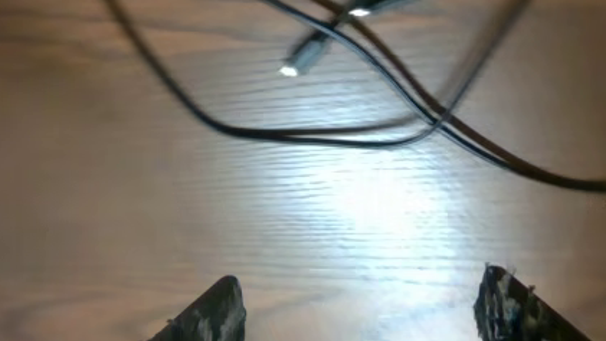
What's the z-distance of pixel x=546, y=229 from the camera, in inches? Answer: 10.7 inches
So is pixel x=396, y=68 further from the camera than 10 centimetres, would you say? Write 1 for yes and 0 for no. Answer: 1
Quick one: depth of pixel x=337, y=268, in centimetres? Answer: 32.0 centimetres
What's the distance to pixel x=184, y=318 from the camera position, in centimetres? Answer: 7.7 centimetres
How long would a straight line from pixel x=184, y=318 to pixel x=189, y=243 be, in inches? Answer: 10.5 inches
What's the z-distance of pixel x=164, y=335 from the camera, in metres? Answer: 0.072 metres
